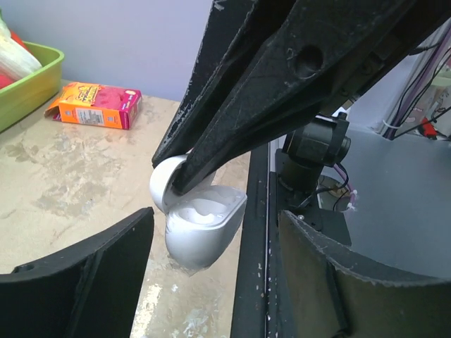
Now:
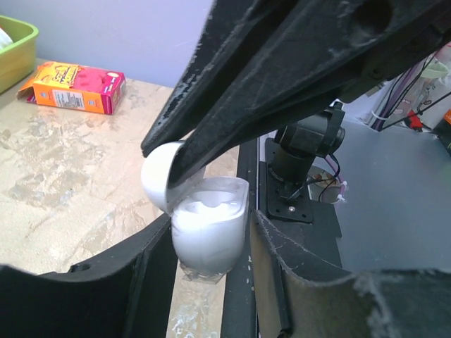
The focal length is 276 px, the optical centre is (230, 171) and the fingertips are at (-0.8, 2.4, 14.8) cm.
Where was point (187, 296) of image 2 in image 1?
[198, 301]
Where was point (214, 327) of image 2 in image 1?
[224, 331]
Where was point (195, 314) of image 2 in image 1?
[206, 318]
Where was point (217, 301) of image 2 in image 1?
[226, 306]
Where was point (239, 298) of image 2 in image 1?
[248, 305]
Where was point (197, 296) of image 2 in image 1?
[208, 301]
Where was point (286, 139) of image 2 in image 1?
[292, 149]
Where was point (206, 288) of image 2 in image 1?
[216, 293]
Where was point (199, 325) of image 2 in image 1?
[209, 329]
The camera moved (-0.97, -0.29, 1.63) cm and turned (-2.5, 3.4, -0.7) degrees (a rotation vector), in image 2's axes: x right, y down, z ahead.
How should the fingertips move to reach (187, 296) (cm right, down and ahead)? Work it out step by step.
Same point in image 1: (198, 301)
Lens distortion: small
Without the rotation = (198, 301) rotated by (2.5, -3.4, 0.7) degrees = (181, 287)
Shift in y = 287 - 296 = -9 px, too small to triangulate
Estimated depth ~ 30.0 cm
Right of the camera ~ -4.6 cm
Down from the camera ~ 13.8 cm
Offset = (right, down, depth) - fingertips = (-4.6, 13.8, 30.0) - (-0.8, 2.4, 14.8) = (-3.8, 11.4, 15.2) cm
Between the fingers? no
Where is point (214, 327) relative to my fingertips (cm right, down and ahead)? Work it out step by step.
Same point in image 1: (224, 331)
Lens distortion: small
Without the rotation = (224, 331) rotated by (2.5, -3.4, 0.7) degrees = (206, 316)
Shift in y = 316 - 327 = -11 px
Pixels from centre = 316 - 171 = 145 px
Depth = (focal length * move down - pixels from centre * move ahead) / shift = (276 * (-0.29) - 145 * 1.63) / (-11) = (-80.04 - 236.35) / (-11) = -316.39 / (-11) = 28.8 cm
Right of the camera ~ -1.6 cm
Down from the camera ~ 16.6 cm
Offset = (right, down, depth) - fingertips = (-1.6, 16.6, 28.8) - (-0.8, 2.4, 14.8) = (-0.8, 14.2, 14.0) cm
Between the fingers? no
